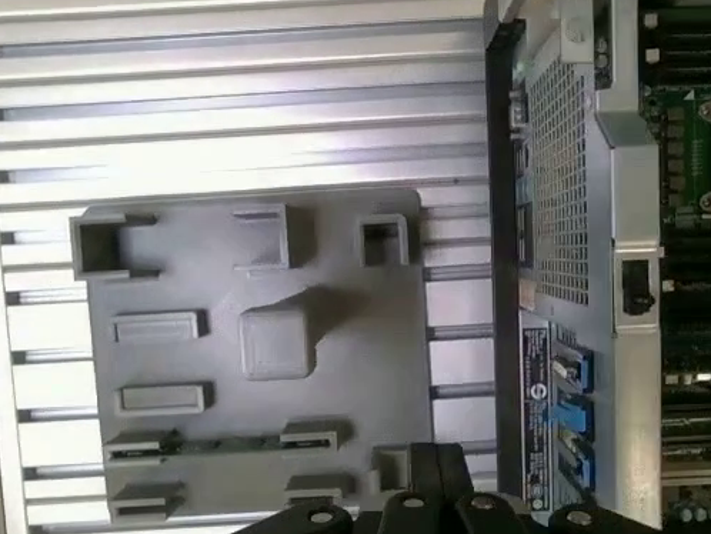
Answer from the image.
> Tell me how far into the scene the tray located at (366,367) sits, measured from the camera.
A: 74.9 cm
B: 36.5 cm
B
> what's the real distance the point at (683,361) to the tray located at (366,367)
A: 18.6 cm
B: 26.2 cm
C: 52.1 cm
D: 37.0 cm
A
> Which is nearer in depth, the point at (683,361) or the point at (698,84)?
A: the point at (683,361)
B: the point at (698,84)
A
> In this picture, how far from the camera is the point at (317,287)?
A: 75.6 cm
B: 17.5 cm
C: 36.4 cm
C
